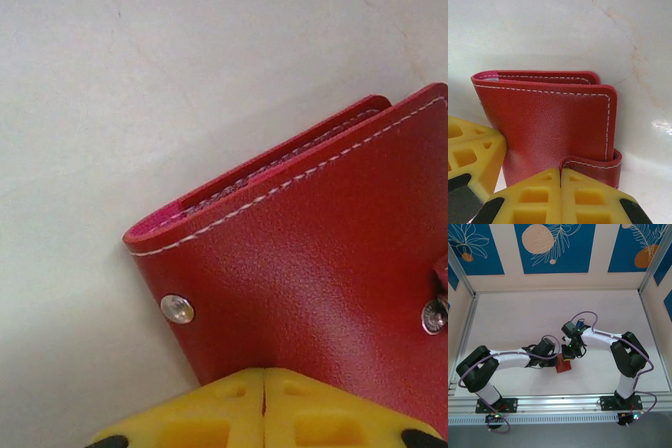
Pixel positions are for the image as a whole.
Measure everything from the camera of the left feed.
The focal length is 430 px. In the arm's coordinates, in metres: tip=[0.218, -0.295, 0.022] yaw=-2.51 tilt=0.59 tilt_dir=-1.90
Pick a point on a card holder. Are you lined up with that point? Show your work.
Card holder: at (332, 254)
Where the gripper would land: (248, 374)
Offset right in the picture ≈ 0.012 m
Offset up in the picture ≈ 0.030 m
Picture right, in the arm's axes = (cos(yaw), sin(yaw)) = (cos(-2.51), sin(-2.51)) = (-0.807, -0.590)
Picture up, in the arm's axes = (-sin(yaw), cos(yaw)) = (0.590, -0.807)
Move = offset right × picture right + offset up × picture up = 0.012 × (-0.807, -0.590) + 0.030 × (0.590, -0.807) = (0.008, -0.031) m
New position = tip + move = (0.218, -0.295) + (0.008, -0.031) = (0.226, -0.326) m
Length of the move = √(0.008² + (-0.031)²) = 0.032 m
Lined up (within 0.02 m)? 0.032 ≥ 0.02, so no
